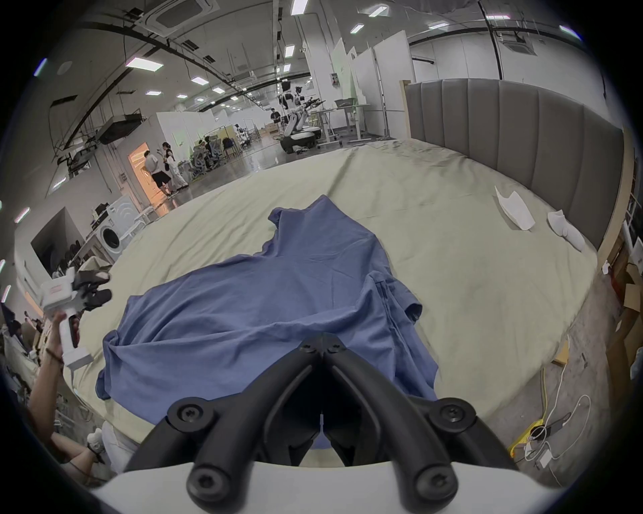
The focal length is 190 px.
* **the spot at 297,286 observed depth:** 270 mm
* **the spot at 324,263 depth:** 300 mm
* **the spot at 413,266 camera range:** 263 mm
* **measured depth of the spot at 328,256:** 310 mm
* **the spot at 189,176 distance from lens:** 4706 mm
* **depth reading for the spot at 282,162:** 3214 mm
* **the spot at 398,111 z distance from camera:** 2212 mm
